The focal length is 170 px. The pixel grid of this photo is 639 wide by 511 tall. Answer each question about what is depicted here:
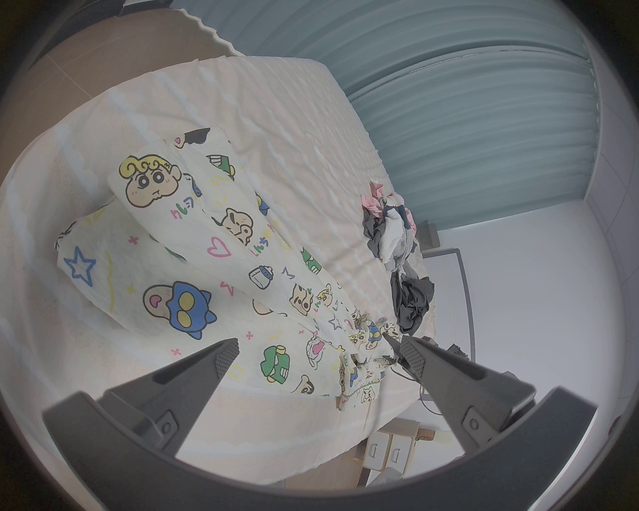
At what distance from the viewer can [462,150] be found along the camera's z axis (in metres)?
0.999

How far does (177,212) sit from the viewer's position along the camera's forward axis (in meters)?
0.115

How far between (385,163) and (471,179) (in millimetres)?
843

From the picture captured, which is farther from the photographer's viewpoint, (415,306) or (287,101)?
(415,306)

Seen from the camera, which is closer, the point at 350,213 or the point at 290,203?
the point at 290,203

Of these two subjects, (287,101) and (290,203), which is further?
(287,101)

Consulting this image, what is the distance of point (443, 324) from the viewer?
4.186 ft

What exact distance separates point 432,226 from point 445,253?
0.379 meters

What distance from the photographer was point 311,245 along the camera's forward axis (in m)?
0.292

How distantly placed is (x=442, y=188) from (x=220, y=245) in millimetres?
1875

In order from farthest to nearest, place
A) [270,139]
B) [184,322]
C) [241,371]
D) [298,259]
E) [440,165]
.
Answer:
1. [440,165]
2. [270,139]
3. [298,259]
4. [241,371]
5. [184,322]

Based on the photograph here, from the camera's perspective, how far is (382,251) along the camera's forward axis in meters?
0.542

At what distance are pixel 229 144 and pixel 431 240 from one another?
6.966ft

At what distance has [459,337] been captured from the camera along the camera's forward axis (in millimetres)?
1130

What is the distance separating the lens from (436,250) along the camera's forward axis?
5.752ft

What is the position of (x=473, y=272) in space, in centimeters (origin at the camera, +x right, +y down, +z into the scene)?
(152.5, 16.8, 135.0)

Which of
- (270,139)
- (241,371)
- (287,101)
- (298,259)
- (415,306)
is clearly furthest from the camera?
(415,306)

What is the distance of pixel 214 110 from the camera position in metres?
0.175

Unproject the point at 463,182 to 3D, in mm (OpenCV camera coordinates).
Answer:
(1335, -679, 1231)

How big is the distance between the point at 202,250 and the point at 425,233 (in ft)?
7.241

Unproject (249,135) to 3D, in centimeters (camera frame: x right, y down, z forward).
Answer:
(-10.7, -18.4, 22.1)

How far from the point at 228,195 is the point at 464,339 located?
5.874 feet

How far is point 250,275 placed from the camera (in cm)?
16.5
